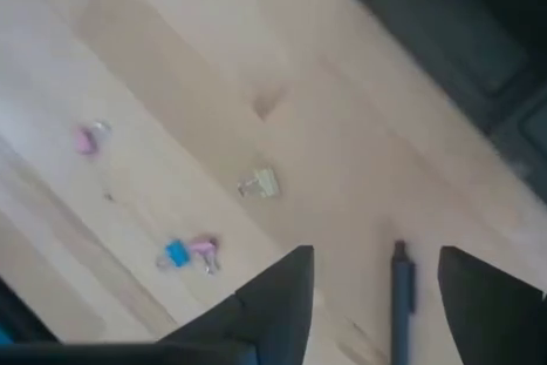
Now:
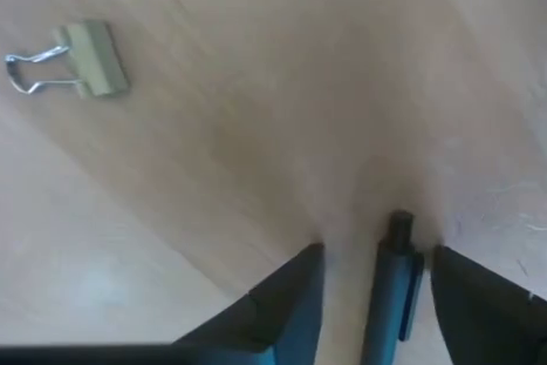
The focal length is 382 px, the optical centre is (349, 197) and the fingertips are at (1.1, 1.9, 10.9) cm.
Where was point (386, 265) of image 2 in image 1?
[394, 268]
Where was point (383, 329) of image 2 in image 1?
[399, 305]
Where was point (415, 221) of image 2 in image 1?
[407, 245]
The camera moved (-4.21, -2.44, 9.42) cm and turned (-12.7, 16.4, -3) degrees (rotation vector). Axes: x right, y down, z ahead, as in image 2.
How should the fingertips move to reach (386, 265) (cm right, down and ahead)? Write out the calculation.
Match in image 1: (394, 268)
Lens distortion: small
With the camera's turn undone = (394, 268) rotated by (12.7, -16.4, 3) degrees = (282, 182)
Parallax in x = 282 - 386 = -104 px
Pixels from centre = 282 - 349 = -67 px
Depth = (focal length * move right - pixels from centre * move ahead) / parallax = (382 * (-4.21) - (-67) * 9.42) / (-104) = (-1608.22 - (-631.14)) / (-104) = -977.08 / (-104) = 9.4 cm
Right of the camera = (x - centre x) * depth / focal length = (386 - 349) * 9.4 / 382 = 0.9 cm
Down from the camera = (y - centre y) * depth / focal length = (265 - 197) * 9.4 / 382 = 1.7 cm
Offset = (right, down, depth) - fingertips = (0.9, 1.7, 9.4) - (1.1, 1.9, 10.9) = (-0.2, -0.2, -1.5) cm
Between the fingers? yes
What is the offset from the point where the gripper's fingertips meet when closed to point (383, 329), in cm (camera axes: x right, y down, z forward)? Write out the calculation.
Match in image 1: (399, 305)
Lens distortion: small
With the camera's turn undone = (399, 305) rotated by (12.7, -16.4, 3) degrees = (285, 217)
Parallax in y = 217 - 329 = -112 px
Pixels from centre = 217 - 197 = 20 px
Depth = (focal length * move down - pixels from centre * move ahead) / parallax = (382 * (-2.44) - 20 * 9.42) / (-112) = (-932.08 - 188.4) / (-112) = -1120.48 / (-112) = 10.0 cm
Right of the camera = (x - centre x) * depth / focal length = (383 - 349) * 10.0 / 382 = 0.9 cm
Down from the camera = (y - centre y) * depth / focal length = (329 - 197) * 10.0 / 382 = 3.5 cm
Offset = (right, down, depth) - fingertips = (0.9, 3.5, 10.0) - (1.1, 1.9, 10.9) = (-0.2, 1.6, -0.9) cm
Between the fingers? maybe
